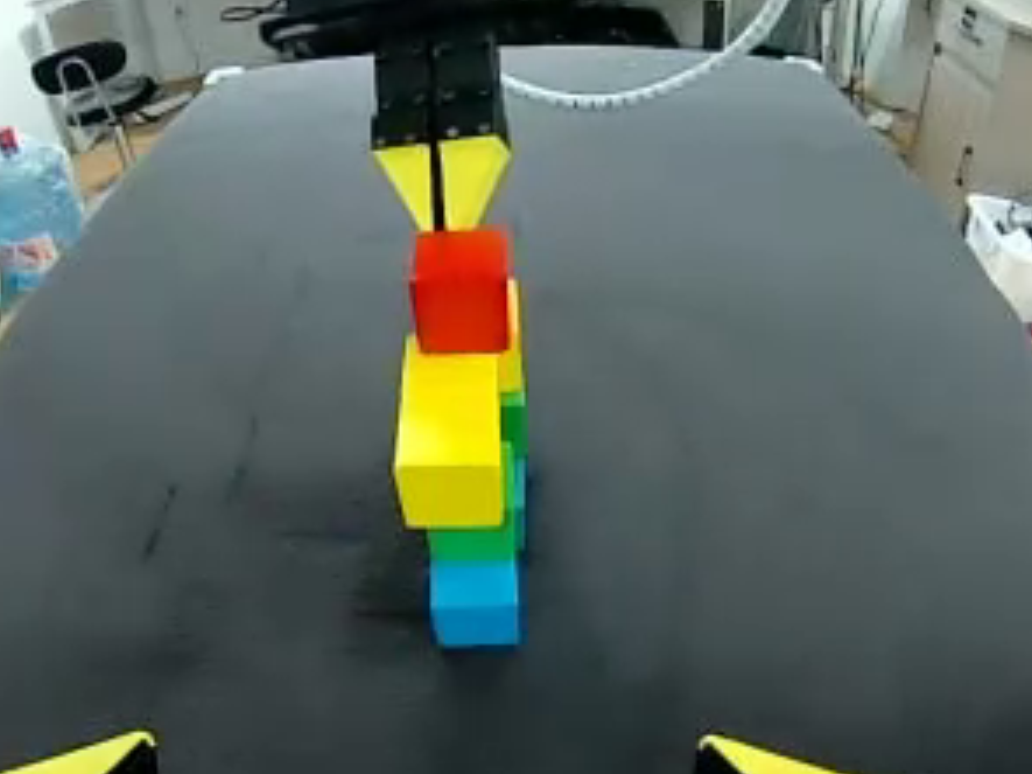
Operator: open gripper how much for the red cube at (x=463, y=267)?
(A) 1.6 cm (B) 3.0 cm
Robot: (B)
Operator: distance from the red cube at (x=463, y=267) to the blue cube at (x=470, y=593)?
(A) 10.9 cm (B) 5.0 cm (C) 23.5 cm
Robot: (A)
